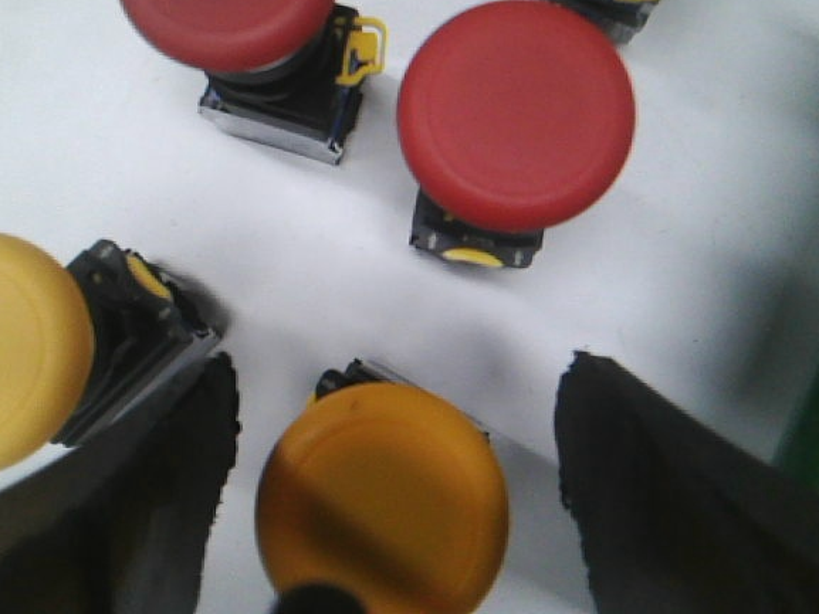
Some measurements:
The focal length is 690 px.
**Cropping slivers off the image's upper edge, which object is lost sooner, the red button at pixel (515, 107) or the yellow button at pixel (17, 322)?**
the red button

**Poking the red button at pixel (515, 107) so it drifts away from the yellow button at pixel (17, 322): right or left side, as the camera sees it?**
left

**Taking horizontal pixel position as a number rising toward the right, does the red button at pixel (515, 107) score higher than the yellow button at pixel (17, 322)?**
yes

